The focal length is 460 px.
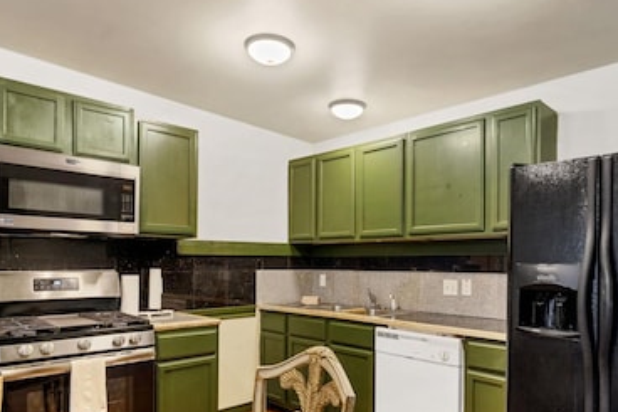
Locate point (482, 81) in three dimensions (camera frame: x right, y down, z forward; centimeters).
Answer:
(114, -80, 311)

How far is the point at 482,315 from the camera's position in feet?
10.3

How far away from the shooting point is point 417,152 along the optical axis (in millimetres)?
3345

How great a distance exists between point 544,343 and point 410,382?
39.5 inches

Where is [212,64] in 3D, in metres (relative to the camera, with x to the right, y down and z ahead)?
(-0.60, -0.86, 2.97)

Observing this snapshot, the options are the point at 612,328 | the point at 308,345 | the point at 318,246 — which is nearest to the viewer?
the point at 612,328

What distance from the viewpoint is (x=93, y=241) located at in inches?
122

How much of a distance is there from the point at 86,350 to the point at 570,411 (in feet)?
7.86

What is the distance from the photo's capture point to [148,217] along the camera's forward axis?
9.96 feet

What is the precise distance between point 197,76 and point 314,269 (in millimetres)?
2091

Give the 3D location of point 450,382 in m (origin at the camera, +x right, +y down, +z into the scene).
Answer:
(0.83, 1.04, 2.58)

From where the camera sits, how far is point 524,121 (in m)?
2.81

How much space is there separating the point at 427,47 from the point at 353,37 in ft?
1.43

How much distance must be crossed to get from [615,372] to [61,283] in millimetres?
3052

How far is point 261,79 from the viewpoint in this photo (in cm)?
318

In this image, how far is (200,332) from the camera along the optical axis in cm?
290

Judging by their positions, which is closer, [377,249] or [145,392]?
[145,392]

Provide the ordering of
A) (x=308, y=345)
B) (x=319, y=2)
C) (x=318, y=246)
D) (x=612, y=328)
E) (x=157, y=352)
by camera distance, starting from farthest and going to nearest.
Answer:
(x=318, y=246) > (x=308, y=345) > (x=157, y=352) > (x=319, y=2) > (x=612, y=328)

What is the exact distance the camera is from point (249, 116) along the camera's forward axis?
3974 millimetres

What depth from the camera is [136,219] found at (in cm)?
288

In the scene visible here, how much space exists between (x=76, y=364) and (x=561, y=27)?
3.05m

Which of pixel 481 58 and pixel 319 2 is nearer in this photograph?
pixel 319 2

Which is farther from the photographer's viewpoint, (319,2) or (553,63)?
(553,63)
